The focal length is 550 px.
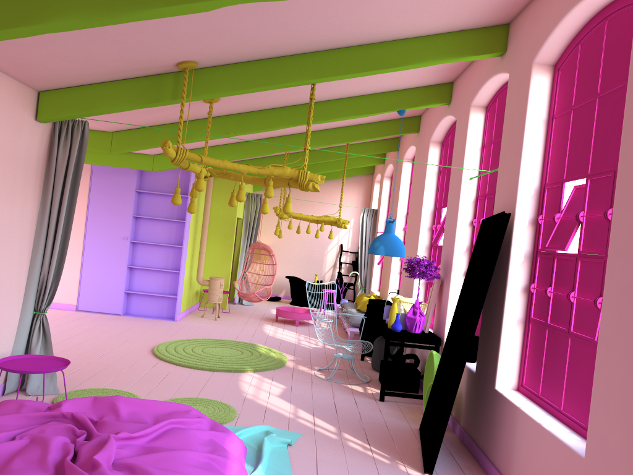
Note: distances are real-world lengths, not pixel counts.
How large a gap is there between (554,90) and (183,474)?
4.12 metres

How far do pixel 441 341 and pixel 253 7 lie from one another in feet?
13.9

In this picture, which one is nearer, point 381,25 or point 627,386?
point 627,386

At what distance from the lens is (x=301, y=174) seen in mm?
5431

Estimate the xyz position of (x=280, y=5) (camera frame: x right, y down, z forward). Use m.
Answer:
(-0.28, -1.82, 4.18)

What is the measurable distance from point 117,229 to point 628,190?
889 cm

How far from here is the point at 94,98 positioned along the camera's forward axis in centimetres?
530

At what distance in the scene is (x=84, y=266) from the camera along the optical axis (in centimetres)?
1010

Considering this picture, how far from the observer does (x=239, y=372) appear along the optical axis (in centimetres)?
703

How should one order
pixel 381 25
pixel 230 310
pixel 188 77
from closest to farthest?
pixel 381 25 → pixel 188 77 → pixel 230 310

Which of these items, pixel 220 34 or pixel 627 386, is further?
pixel 220 34

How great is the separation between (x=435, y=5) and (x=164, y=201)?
23.0 ft

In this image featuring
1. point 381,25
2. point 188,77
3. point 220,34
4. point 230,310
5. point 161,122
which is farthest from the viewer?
point 230,310

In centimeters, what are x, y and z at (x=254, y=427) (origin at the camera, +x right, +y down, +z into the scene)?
(-56, 166, 498)

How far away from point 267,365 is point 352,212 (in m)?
8.84

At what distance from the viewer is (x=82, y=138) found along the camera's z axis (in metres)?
5.72

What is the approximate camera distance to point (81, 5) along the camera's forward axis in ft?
10.9

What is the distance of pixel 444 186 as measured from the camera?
8.14m

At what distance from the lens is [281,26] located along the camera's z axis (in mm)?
4585

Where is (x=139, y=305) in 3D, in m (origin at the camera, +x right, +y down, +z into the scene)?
(-3.36, 1.16, 10.39)

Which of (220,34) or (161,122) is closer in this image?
(220,34)

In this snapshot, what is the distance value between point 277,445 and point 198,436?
1067mm

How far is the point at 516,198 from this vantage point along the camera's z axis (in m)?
4.72
